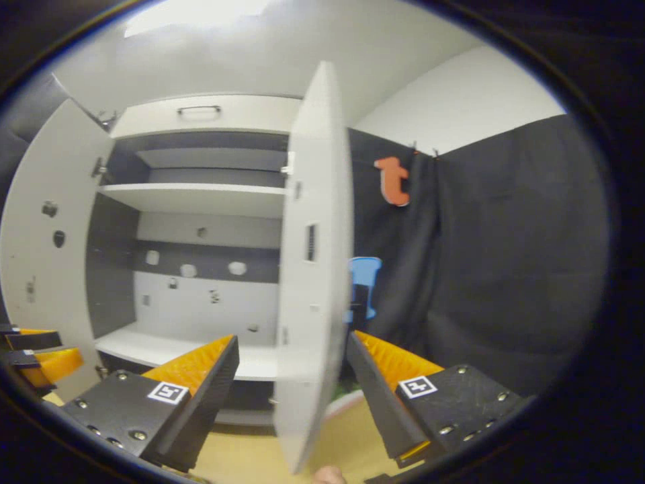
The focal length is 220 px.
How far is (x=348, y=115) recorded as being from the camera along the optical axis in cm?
162.1

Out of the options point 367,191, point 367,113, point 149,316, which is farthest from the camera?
point 367,113

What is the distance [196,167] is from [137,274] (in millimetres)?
451

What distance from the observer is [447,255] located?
885 mm

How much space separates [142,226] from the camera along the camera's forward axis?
0.516 m

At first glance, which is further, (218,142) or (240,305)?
(240,305)

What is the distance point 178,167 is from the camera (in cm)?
54.2

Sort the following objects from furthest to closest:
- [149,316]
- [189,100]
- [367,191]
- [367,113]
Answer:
[367,113]
[367,191]
[149,316]
[189,100]

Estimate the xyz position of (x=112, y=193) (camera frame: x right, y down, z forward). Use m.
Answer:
(-0.486, -0.140, 0.314)

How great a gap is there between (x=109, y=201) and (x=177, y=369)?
0.549m

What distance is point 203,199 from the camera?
0.447 meters

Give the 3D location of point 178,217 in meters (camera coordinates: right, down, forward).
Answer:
(-0.464, -0.095, 0.584)

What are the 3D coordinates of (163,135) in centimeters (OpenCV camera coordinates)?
(-35.5, -29.1, 34.2)

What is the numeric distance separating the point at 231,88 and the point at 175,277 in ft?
5.116

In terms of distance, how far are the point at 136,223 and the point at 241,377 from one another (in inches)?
23.86

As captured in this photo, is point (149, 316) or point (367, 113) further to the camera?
point (367, 113)

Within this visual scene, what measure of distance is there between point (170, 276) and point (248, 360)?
394 millimetres

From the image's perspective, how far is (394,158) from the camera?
3.074 ft

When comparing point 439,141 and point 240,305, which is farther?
point 439,141

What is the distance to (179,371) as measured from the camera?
77 millimetres

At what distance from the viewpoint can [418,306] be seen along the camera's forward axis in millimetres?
921

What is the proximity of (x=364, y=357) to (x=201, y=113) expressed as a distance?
1.874 feet

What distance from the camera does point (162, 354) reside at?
1.207 ft
